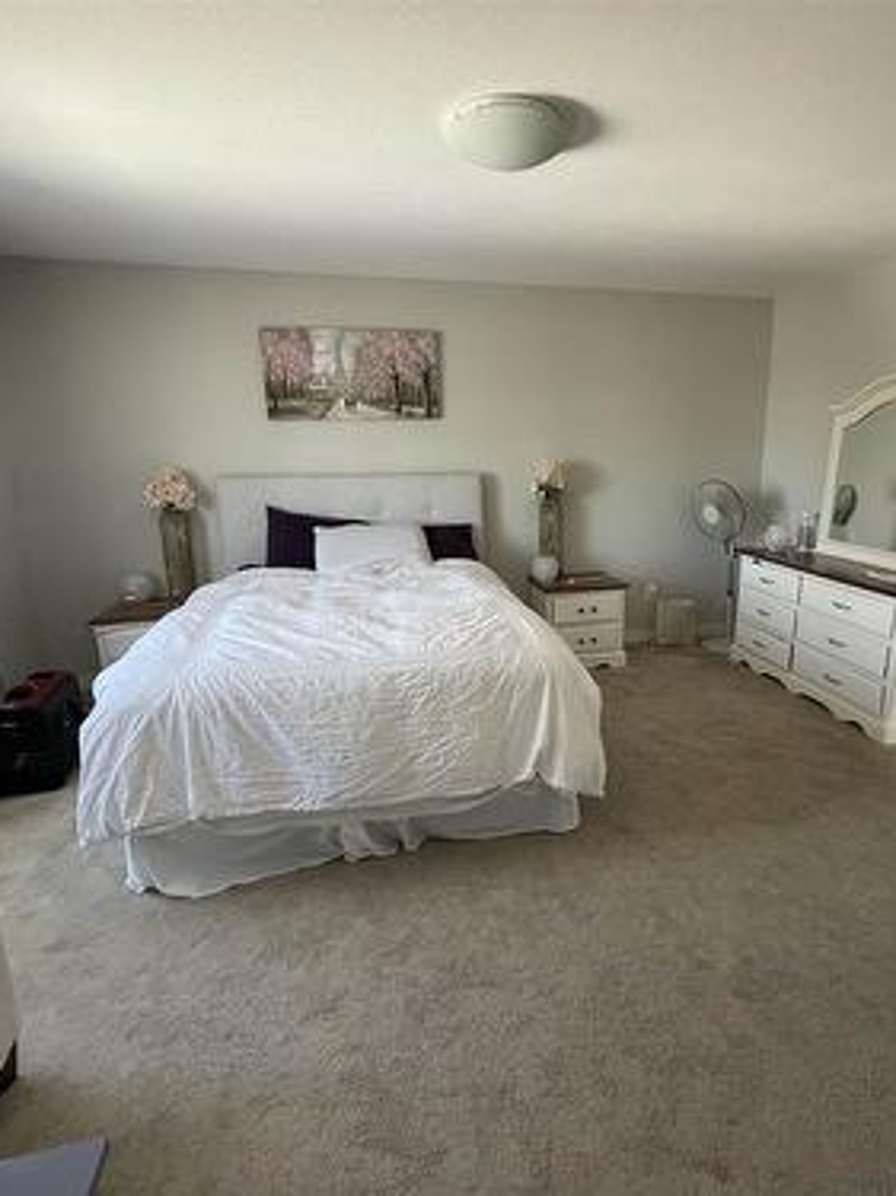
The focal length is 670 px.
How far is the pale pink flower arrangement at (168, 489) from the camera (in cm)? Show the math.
Edge pixels: (143, 491), (199, 491)
Actual size: about 30.1 cm
Apparent size = 199 - 143 = 56 px
Distance from the camera = focal length * actual size / apparent size = 670 * 30.1 / 56 = 360.1 cm
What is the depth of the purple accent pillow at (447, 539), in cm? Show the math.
Edge pixels: (426, 541), (476, 541)
Actual size: about 29.4 cm
Apparent size = 476 - 426 = 50 px
Distance from the camera = focal length * actual size / apparent size = 670 * 29.4 / 50 = 394.0 cm
